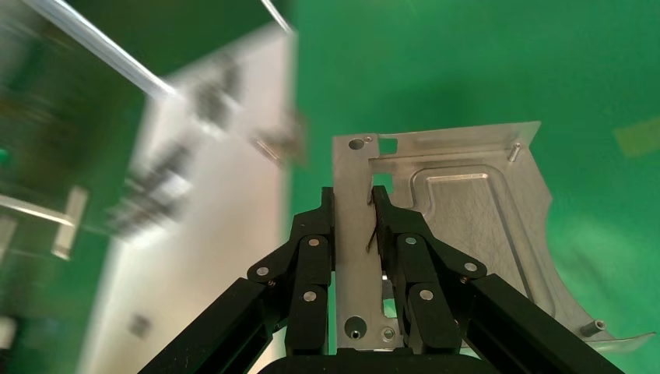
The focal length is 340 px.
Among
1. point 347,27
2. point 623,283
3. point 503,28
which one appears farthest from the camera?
point 347,27

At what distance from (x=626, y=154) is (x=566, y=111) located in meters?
0.057

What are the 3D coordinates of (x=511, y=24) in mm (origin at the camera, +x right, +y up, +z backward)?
(187, 172, -347)

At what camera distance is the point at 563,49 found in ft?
1.032

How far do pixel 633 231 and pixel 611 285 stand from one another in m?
0.043

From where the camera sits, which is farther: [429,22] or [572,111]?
[429,22]

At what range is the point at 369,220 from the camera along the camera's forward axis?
0.520ft

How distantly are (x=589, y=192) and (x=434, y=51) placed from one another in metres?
0.211

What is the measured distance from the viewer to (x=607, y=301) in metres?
0.233

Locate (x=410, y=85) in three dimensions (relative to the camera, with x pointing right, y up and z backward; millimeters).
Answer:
(88, 116, -371)

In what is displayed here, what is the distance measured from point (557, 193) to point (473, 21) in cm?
21.3

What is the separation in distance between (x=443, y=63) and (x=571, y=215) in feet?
0.653

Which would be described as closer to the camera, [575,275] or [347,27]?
[575,275]

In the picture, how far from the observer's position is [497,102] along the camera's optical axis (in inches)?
12.66

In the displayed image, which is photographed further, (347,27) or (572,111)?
(347,27)

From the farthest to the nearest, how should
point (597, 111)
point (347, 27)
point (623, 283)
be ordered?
point (347, 27), point (597, 111), point (623, 283)

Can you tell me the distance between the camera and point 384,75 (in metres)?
0.392

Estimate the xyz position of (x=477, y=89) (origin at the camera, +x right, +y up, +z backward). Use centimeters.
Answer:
(14.6, 10.2, -33.6)

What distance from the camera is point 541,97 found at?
1.004 ft

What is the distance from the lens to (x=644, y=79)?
27.7 centimetres

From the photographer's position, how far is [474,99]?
333mm

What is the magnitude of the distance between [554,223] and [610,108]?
0.111 meters

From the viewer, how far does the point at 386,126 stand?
0.365 metres
